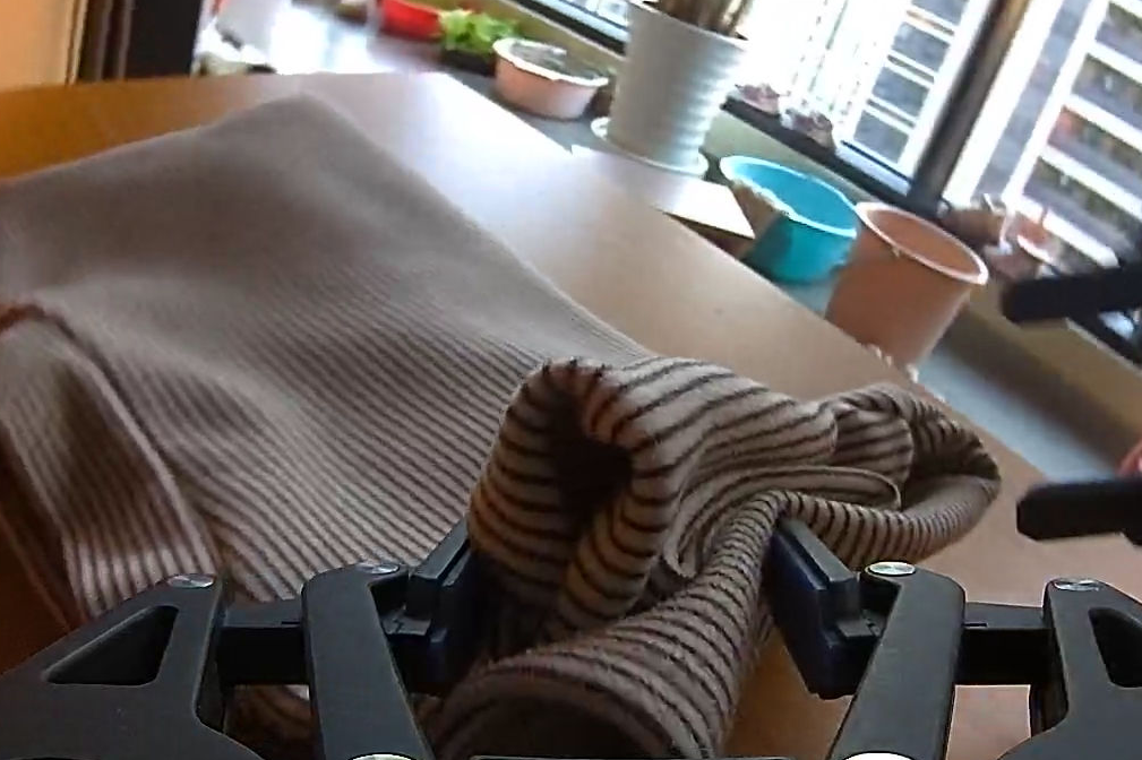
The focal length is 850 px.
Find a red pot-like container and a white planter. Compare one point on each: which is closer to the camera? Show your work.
Red pot-like container: pixel (409, 19), depth ≈ 265.8 cm
White planter: pixel (679, 70), depth ≈ 197.6 cm
Depths: 197.6 < 265.8
Closer: white planter
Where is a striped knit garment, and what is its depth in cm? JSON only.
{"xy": [239, 351], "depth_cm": 18.6}
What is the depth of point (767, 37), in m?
2.289
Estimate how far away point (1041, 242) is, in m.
1.991
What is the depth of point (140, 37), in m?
1.181
